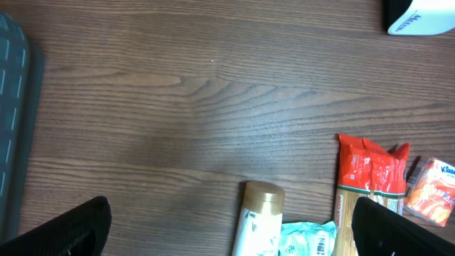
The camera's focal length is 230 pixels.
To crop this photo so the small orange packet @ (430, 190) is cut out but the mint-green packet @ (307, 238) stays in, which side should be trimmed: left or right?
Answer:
Right
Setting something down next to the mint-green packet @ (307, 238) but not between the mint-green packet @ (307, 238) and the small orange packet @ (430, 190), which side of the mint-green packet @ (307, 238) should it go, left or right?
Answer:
Left
